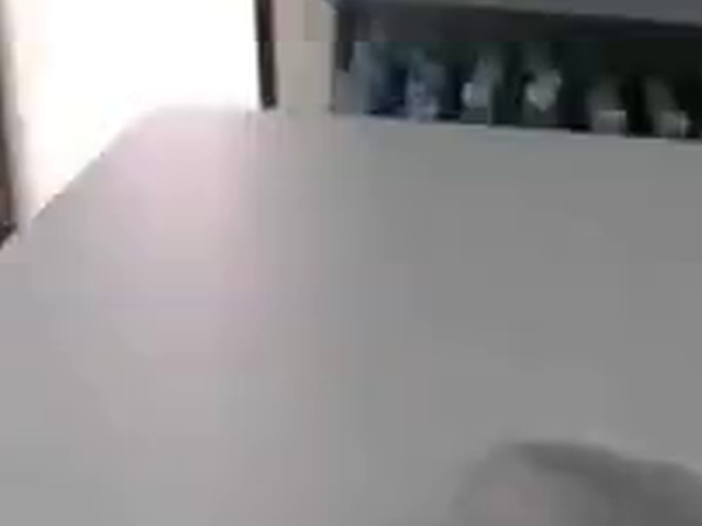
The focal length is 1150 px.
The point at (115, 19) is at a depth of 203.7 centimetres.
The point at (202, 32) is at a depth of 201.9 centimetres.
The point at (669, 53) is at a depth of 149.0 centimetres.
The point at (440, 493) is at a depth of 28.7 centimetres.
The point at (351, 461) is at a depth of 30.1 centimetres.
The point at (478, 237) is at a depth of 43.5 centimetres.
